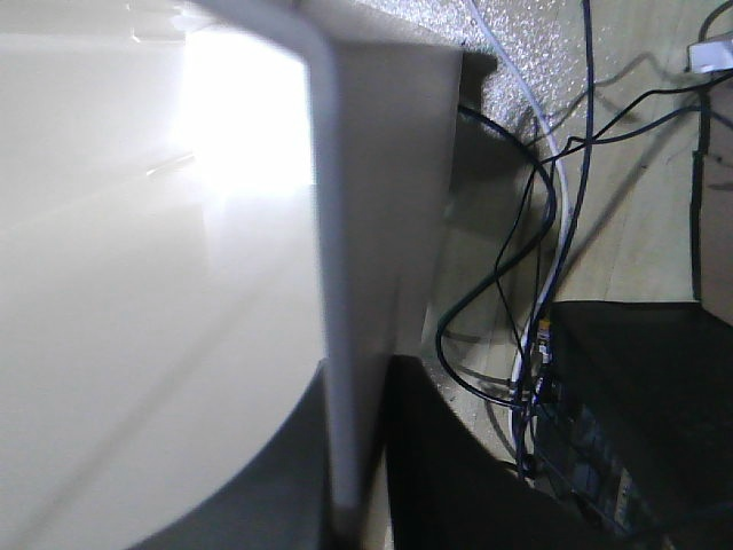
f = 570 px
[INFO] proximity winner the point at (653, 307) vs the point at (14, 236): The point at (14, 236)
[INFO] the point at (345, 374) to the point at (14, 236) dist: 35 centimeters
[INFO] distance between the point at (392, 252) and the point at (653, 307): 64 centimeters
[INFO] depth to the point at (58, 186): 40 centimeters
[INFO] depth at the point at (109, 270): 36 centimeters
[INFO] farther one between the point at (392, 252) and the point at (475, 279): The point at (475, 279)
[INFO] estimated depth of the point at (345, 374): 9 centimeters
[INFO] line length the point at (58, 186) to the point at (475, 279): 47 centimeters
